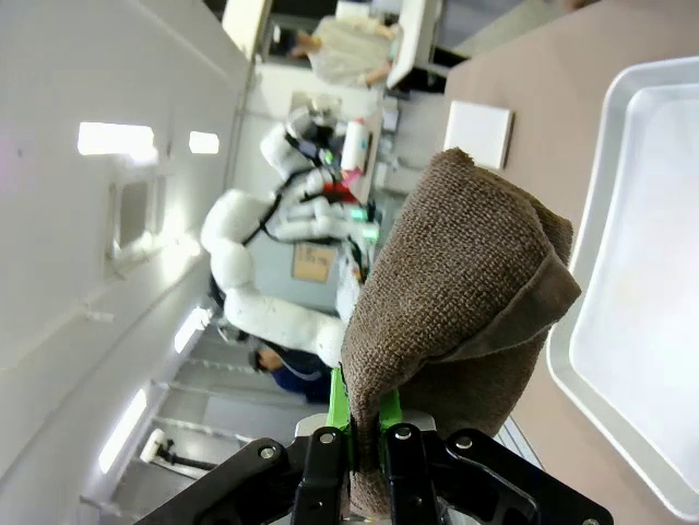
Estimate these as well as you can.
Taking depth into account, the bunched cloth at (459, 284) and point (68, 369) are 277.8 cm apart.
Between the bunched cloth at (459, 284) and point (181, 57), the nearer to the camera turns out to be the bunched cloth at (459, 284).
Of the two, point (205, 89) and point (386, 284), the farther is point (205, 89).
